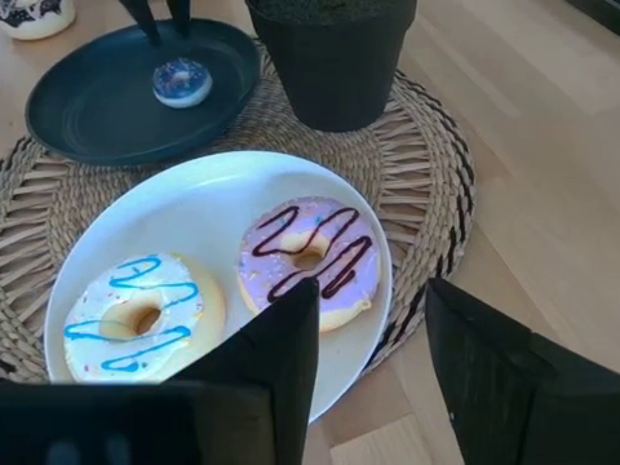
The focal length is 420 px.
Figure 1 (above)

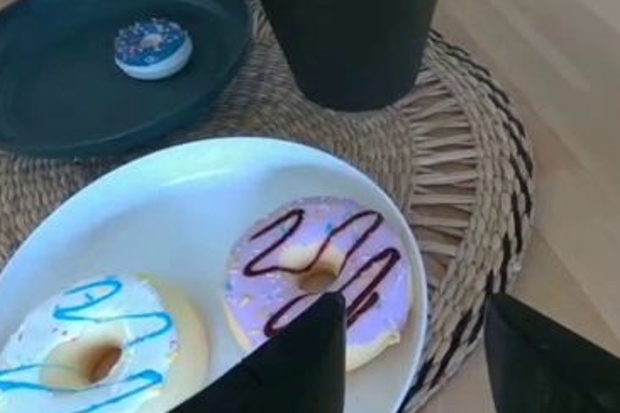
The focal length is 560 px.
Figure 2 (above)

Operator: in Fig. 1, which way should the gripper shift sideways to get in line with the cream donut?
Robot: left
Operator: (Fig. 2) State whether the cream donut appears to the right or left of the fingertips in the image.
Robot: left
